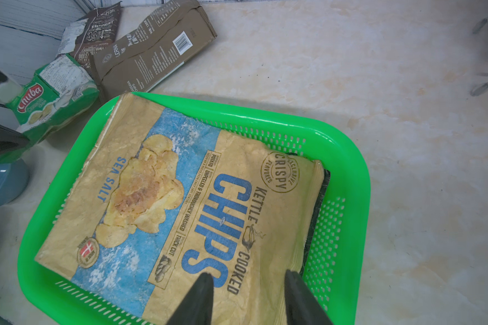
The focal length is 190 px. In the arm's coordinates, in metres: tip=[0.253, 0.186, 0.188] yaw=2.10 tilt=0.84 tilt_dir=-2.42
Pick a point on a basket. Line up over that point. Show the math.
Basket: pixel (304, 136)
Where the gripper would land: (270, 260)
Offset right in the image ~ 0.042 m
Offset up in the image ~ 0.121 m
Image right, in the arm's axes = (cos(yaw), sin(yaw)) = (cos(2.10), sin(2.10)) = (-0.505, 0.863)
Image up, in the arm's axes = (-sin(yaw), cos(yaw)) = (-0.863, -0.505)
Move = offset right * image right + offset up * image up = 0.042 * (-0.505, 0.863) + 0.121 * (-0.863, -0.505) = (-0.126, -0.025) m
New position = tip + move = (0.253, 0.186) + (-0.126, -0.025) = (0.127, 0.161) m
Length of the move = sqrt((-0.126)**2 + (-0.025)**2) = 0.128 m
Lined up already (within 0.02 m)? 0.128 >= 0.02, so no
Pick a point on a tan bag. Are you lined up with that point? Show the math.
Tan bag: pixel (207, 204)
Where the gripper would land: (270, 260)
Offset right in the image ~ -0.069 m
Offset up in the image ~ 0.052 m
Image right, in the arm's axes = (cos(yaw), sin(yaw)) = (cos(2.10), sin(2.10)) = (-0.505, 0.863)
Image up, in the arm's axes = (-sin(yaw), cos(yaw)) = (-0.863, -0.505)
Move = offset right * image right + offset up * image up = -0.069 * (-0.505, 0.863) + 0.052 * (-0.863, -0.505) = (-0.010, -0.086) m
New position = tip + move = (0.253, 0.186) + (-0.010, -0.086) = (0.243, 0.100) m
Length of the move = sqrt((-0.010)**2 + (-0.086)**2) = 0.087 m
Lined up (within 0.02 m)? 0.087 >= 0.02, so no
